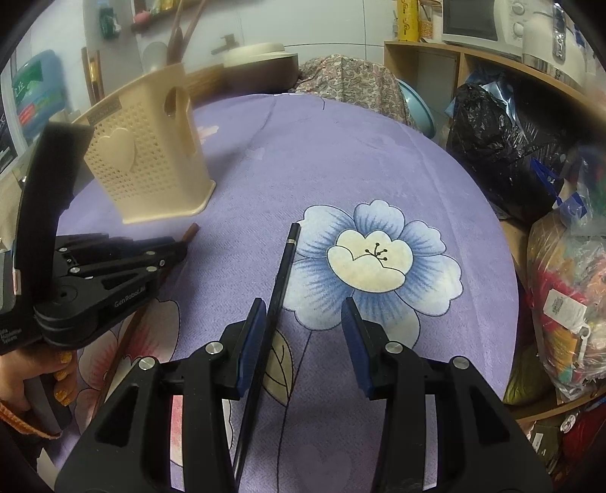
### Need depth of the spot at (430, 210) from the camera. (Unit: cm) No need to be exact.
Estimated at 20 centimeters.

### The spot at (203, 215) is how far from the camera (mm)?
The camera is 224 millimeters from the spot at (203, 215).

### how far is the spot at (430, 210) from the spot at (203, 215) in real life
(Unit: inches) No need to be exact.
It comes to 9 inches.

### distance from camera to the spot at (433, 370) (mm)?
Looks like 67 millimeters.

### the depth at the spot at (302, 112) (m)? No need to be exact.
The spot at (302, 112) sits about 0.40 meters away.

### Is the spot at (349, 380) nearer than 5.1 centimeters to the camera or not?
no

